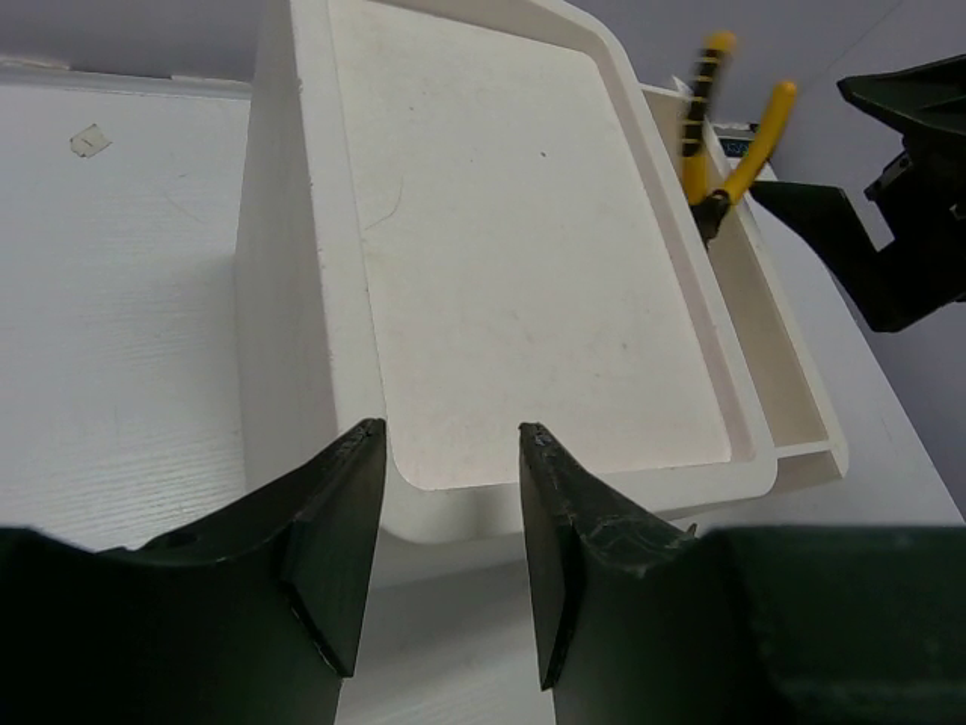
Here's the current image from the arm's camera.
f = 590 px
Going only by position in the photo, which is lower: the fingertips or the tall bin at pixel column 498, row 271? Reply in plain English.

In the photo, the fingertips appear lower than the tall bin at pixel column 498, row 271.

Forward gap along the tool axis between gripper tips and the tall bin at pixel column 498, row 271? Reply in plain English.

4.0 inches in the pointing direction.

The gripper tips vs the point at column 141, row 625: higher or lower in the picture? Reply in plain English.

In the picture, the gripper tips appear higher than the point at column 141, row 625.

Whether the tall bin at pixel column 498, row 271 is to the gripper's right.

Yes.

